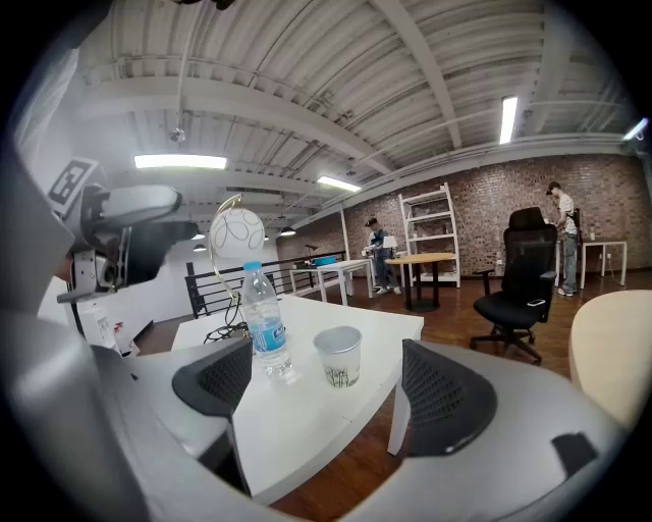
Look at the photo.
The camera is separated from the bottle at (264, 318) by 0.2 m.
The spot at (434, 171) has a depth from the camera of 2.8 m.
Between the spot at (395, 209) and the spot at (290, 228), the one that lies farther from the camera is the spot at (290, 228).
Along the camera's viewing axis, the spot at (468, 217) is 2.6 m out.
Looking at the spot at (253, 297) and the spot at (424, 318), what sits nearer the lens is the spot at (253, 297).
